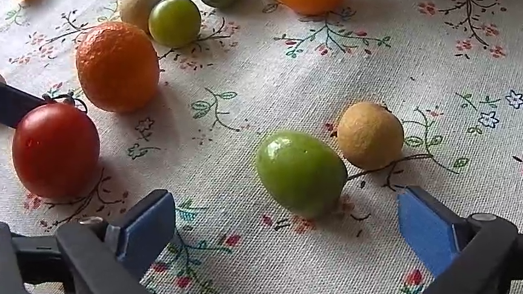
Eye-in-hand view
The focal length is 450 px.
1. I'm curious, is the tan fruit at (370,135) narrower than 1 centimetre? Return a boolean.
false
2. Based on the image, is the green fruit at (301,173) less than 2 centimetres across? Return a boolean.
false
3. How far should the green fruit at (301,173) move left/right, up/down and forward/back, in the camera's frame, to reach where the tan fruit at (370,135) is?
right 2.5 centimetres, then up 1.1 centimetres, then forward 1.1 centimetres
